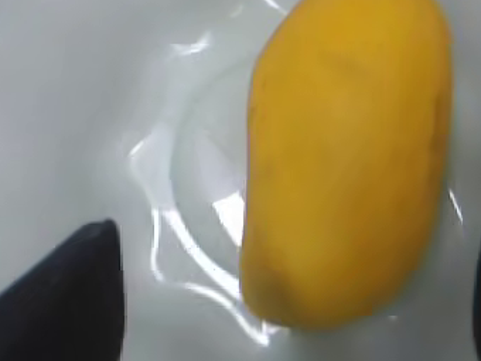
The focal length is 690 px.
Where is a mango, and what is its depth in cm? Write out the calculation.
Location: (348, 108)
Edges: (247, 145), (446, 155)
Span in the image = sqrt((446 - 247)^2 + (155 - 145)^2) = 199 px
True span ≈ 6.1 cm
Distance = focal length * true span / span in the image = 690 * 6.1 / 199 = 21.2 cm
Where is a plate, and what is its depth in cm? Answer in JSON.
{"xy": [91, 104], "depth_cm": 24.6}
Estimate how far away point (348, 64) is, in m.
0.201
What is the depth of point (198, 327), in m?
0.236
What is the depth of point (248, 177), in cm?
22.1
